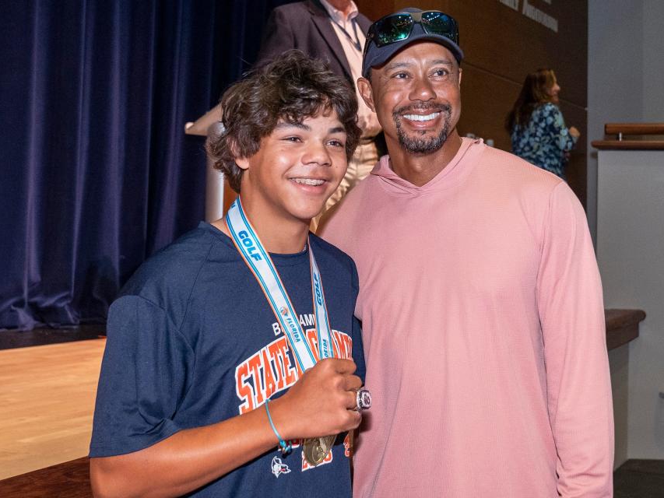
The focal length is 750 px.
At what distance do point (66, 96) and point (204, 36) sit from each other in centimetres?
140

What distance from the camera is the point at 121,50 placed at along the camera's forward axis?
222 inches

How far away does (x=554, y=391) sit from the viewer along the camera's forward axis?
1484 mm

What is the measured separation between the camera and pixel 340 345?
1.41 m

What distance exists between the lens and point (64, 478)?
1881 millimetres

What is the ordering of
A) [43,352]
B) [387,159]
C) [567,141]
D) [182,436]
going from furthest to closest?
[567,141] > [43,352] > [387,159] > [182,436]

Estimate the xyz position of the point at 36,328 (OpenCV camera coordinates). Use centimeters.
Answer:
(-197, 53, 503)

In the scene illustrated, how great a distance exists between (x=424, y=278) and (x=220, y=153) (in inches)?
18.7

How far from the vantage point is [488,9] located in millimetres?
5804

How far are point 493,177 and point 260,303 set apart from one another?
0.62 metres

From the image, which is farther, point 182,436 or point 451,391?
point 451,391

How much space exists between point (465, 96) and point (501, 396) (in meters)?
4.37

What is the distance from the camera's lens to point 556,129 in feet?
16.1

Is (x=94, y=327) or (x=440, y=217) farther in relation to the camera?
(x=94, y=327)

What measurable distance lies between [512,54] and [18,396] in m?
4.82

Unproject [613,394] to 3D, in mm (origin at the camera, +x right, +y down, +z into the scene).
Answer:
(1807, 931, 4826)

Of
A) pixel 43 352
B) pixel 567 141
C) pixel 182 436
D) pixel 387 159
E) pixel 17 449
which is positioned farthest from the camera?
pixel 567 141

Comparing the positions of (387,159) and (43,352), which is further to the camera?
(43,352)

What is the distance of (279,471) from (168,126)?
5.17m

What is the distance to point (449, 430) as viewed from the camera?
1.44m

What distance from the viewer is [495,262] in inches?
58.7

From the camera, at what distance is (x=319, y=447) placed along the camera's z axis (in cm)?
127

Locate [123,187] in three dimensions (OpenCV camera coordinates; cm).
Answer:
(-160, -48, 579)
